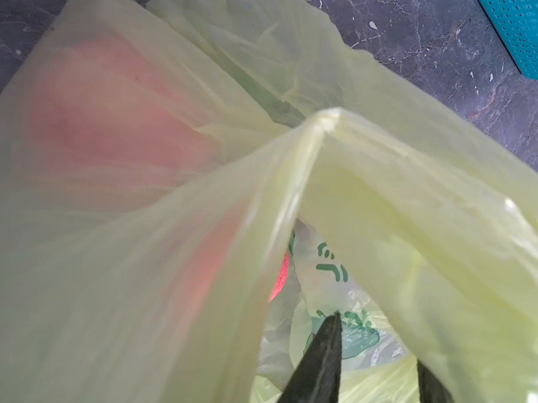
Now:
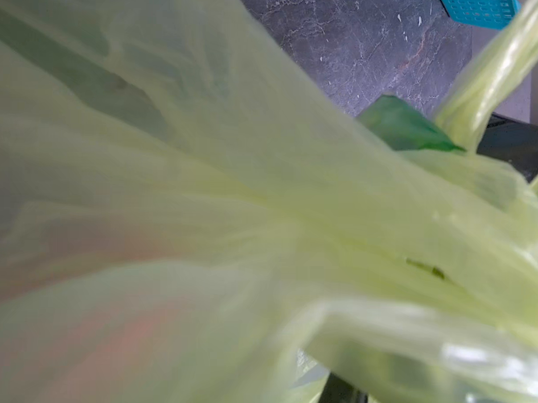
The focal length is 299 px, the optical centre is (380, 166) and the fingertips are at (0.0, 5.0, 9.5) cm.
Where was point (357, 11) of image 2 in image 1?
[435, 69]
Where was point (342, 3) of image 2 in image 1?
[423, 63]
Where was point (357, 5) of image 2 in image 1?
[435, 64]
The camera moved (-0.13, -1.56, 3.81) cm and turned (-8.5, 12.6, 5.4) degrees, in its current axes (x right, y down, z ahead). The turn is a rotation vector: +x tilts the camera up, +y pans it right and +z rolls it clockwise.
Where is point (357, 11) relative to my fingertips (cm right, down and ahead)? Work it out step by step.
Match in image 1: (435, 69)
Lens distortion: small
Corrected for the turn = (435, 69) rotated by (8.5, -12.6, -5.4) degrees = (358, 17)
Shift in y = 17 - 11 = 6 px, too small to triangulate
Estimated depth ≈ 27.2 cm
Right of the camera ≈ -2.1 cm
Down from the camera ≈ -13.2 cm
Offset = (right, down, depth) - fingertips = (-2.1, -13.2, 27.2) - (0.0, 5.0, 9.5) = (-2.1, -18.2, 17.7) cm
Between the fingers? no
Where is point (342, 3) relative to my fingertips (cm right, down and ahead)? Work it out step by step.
Match in image 1: (423, 63)
Lens distortion: small
Corrected for the turn = (423, 63) rotated by (8.5, -12.6, -5.4) degrees = (345, 10)
Shift in y = 10 - 3 = 7 px, too small to triangulate
Estimated depth ≈ 25.5 cm
Right of the camera ≈ -3.2 cm
Down from the camera ≈ -13.0 cm
Offset = (right, down, depth) - fingertips = (-3.2, -13.0, 25.5) - (0.0, 5.0, 9.5) = (-3.2, -18.0, 16.0) cm
Between the fingers? no
